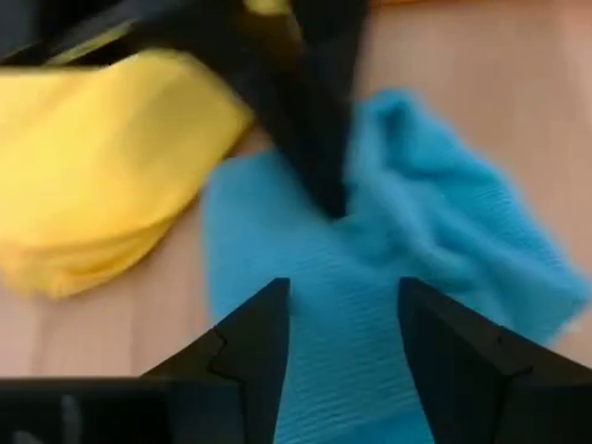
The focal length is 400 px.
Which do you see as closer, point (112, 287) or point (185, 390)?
point (185, 390)

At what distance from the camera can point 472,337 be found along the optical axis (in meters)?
0.070

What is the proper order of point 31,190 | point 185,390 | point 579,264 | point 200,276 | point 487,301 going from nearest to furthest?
point 185,390
point 487,301
point 579,264
point 200,276
point 31,190

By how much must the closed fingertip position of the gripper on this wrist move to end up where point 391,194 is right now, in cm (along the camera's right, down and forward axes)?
(1.5, -2.8, 1.8)

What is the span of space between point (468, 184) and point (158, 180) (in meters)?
0.124

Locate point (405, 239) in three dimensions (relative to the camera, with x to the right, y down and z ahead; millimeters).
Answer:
(34, 6, 123)

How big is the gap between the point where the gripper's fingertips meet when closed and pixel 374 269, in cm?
2.0

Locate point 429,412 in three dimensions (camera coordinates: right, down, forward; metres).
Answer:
(0.029, 0.041, 0.085)

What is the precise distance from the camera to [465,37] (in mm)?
163

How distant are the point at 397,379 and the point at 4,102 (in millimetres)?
226

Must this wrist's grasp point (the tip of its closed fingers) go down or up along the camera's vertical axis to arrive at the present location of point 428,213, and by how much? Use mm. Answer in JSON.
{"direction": "up", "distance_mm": 22}

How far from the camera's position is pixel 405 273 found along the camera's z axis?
4.80 inches

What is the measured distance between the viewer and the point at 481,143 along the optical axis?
0.151m

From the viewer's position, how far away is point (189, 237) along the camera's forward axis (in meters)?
0.171

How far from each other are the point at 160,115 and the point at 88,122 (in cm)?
3.8

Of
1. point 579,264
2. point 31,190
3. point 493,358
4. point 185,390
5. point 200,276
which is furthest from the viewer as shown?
point 31,190

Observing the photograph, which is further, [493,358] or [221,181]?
[221,181]

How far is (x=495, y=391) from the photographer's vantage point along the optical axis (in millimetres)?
61

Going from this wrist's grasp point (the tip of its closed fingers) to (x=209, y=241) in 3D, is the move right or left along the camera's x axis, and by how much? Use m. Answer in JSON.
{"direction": "left", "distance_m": 0.047}

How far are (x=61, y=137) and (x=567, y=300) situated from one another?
21.4cm

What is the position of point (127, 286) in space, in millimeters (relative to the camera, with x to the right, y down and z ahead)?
(-71, 27, 172)

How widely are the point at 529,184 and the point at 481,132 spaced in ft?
0.087

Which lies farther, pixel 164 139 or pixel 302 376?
pixel 164 139

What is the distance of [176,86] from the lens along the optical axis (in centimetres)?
18.2

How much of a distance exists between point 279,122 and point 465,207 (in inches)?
2.58

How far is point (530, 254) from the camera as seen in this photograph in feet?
0.378

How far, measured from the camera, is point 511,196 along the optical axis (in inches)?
4.90
